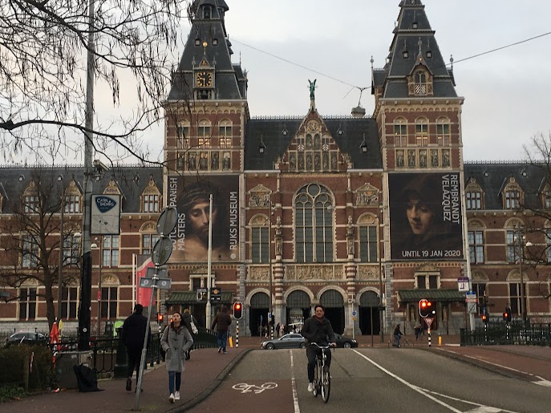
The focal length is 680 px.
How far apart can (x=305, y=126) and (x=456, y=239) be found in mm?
15338

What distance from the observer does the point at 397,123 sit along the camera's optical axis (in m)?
54.8

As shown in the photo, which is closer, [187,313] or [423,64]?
[187,313]

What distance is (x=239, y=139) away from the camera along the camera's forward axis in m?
55.0

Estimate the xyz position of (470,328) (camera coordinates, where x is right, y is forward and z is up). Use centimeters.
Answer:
(1482, 5078, -927)

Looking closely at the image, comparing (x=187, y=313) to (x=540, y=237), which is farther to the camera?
(x=540, y=237)

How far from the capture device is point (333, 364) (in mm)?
21502

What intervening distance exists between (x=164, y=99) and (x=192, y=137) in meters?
7.46

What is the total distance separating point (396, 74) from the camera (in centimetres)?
5618

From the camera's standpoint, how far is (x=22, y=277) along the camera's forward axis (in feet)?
151

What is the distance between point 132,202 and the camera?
201ft

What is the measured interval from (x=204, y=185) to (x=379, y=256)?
144 ft

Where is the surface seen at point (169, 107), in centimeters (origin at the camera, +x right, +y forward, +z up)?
(-159, 1026, 150)

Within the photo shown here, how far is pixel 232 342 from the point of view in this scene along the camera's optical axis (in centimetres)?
4151

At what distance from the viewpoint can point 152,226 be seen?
6109 cm

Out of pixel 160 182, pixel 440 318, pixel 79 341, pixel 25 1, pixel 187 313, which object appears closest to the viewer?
pixel 25 1

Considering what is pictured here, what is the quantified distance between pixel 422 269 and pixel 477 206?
11244mm

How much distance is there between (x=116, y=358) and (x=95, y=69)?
9.83 metres

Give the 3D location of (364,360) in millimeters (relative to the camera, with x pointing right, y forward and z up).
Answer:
(3049, 22946, -5265)

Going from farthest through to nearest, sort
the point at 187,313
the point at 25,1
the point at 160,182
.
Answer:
the point at 160,182
the point at 187,313
the point at 25,1

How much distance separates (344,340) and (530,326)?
10562 mm

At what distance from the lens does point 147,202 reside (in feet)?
201

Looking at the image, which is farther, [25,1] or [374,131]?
[374,131]
